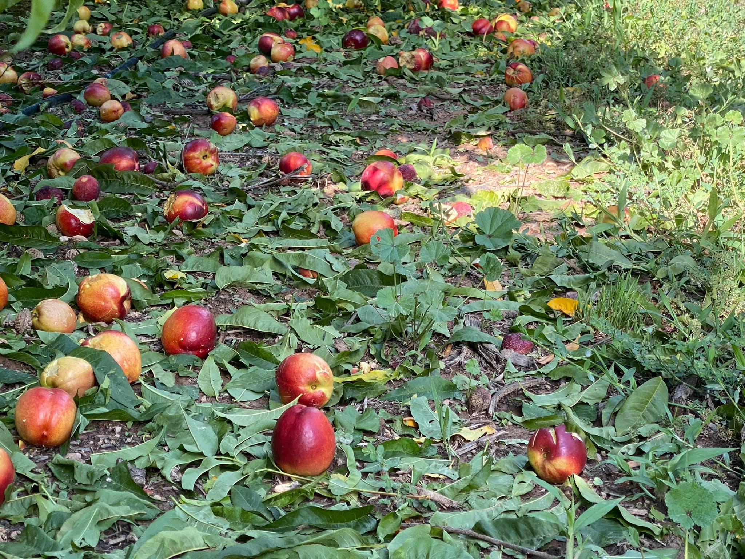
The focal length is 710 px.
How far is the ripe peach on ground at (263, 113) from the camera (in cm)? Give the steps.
Edges: (247, 111), (280, 111)
Physical span ≈ 21.7 cm
Apparent span = 280 − 247 = 33 px
Depth = focal length × physical span / apparent span = 710 × 21.7 / 33 = 466.9 cm
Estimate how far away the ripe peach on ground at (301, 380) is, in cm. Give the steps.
Edges: (275, 380), (333, 380)
Physical span ≈ 18.9 cm
Apparent span = 333 − 275 = 58 px
Depth = focal length × physical span / apparent span = 710 × 18.9 / 58 = 231.4 cm
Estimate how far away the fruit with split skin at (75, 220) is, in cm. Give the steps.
Edges: (55, 220), (95, 220)
Physical span ≈ 18.3 cm
Apparent span = 95 − 55 = 40 px
Depth = focal length × physical span / apparent span = 710 × 18.3 / 40 = 324.8 cm
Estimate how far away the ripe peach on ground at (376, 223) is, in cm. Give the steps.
Edges: (352, 231), (393, 219)
Physical span ≈ 20.0 cm
Apparent span = √((393 − 352)² + (231 − 219)²) = 43 px
Depth = focal length × physical span / apparent span = 710 × 20.0 / 43 = 330.2 cm
